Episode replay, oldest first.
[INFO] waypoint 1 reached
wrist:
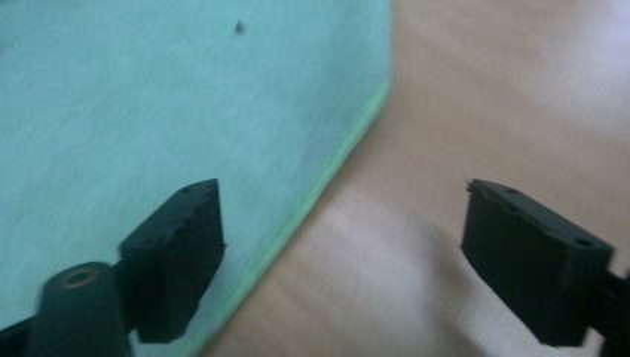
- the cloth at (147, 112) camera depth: 15.0 centimeters.
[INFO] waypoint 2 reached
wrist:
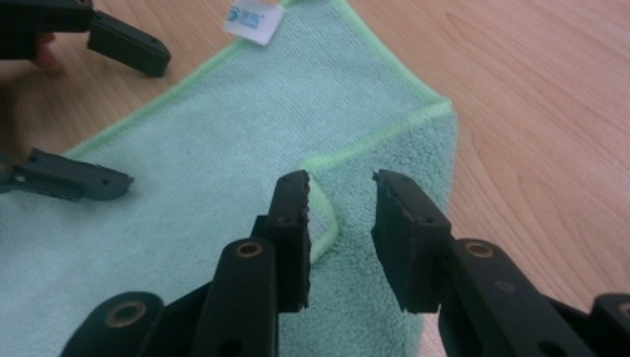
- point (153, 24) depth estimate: 22.0 centimeters.
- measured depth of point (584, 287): 13.3 centimeters.
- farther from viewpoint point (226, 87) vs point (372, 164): Point (226, 87).
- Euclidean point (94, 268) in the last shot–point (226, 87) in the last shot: 11.7 centimeters.
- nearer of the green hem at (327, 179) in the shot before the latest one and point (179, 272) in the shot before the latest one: Point (179, 272) in the shot before the latest one.
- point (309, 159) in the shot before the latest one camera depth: 13.4 centimeters.
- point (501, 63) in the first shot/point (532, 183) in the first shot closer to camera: Point (532, 183) in the first shot.
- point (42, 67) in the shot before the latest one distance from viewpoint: 17.4 centimeters.
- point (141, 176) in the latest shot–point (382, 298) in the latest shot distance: 13.5 centimeters.
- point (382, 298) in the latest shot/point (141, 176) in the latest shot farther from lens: Point (141, 176) in the latest shot.
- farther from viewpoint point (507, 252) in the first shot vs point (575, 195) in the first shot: Point (575, 195) in the first shot.
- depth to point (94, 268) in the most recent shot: 15.2 centimeters.
